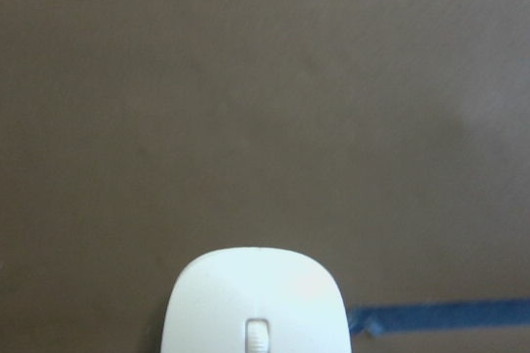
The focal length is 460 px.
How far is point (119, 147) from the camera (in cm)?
16.2
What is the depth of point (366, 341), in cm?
16.4
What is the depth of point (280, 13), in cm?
16.4
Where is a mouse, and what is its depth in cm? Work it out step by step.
Position in the image: (255, 349)
Opposite edges: (162, 337), (349, 337)
Apparent size = 349 − 162 = 187 px
Physical size ≈ 5.1 cm
Depth = focal length × physical size / apparent size = 460 × 5.1 / 187 = 12.5 cm
